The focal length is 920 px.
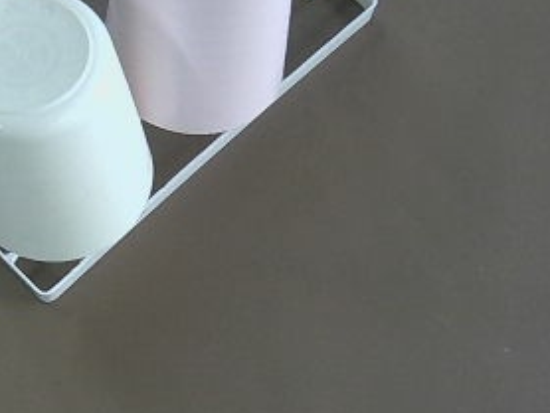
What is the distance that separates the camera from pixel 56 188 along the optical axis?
1.018 feet

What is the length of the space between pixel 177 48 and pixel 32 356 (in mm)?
170

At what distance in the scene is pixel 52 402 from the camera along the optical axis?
0.412 metres

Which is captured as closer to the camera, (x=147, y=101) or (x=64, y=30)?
(x=64, y=30)

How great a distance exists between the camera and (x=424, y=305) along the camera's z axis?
45.3cm

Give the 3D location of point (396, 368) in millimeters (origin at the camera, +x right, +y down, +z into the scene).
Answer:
(58, 77, 440)

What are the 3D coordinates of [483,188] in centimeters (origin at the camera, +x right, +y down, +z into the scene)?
(10.4, -0.8, 47.7)

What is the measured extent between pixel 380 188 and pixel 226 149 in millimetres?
79

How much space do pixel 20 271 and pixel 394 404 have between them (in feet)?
0.614

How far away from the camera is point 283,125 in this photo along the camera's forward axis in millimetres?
473

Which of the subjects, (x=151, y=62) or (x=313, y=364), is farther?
(x=313, y=364)

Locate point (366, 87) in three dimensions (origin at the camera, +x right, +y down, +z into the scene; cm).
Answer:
(4.6, -6.0, 48.6)

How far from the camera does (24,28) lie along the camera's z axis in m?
0.295

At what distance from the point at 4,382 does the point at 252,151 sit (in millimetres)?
166

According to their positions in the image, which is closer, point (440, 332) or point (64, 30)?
point (64, 30)

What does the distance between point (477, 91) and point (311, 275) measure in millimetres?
133

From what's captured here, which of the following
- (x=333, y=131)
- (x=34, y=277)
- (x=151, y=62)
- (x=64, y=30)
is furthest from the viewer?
(x=333, y=131)

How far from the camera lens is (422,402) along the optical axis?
1.432 ft

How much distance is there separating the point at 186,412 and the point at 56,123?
18.2cm

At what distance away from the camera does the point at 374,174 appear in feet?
1.546

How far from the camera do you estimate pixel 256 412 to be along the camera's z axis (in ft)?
1.392

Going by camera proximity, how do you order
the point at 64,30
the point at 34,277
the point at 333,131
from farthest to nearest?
the point at 333,131 > the point at 34,277 > the point at 64,30

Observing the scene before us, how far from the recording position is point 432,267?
0.459 meters
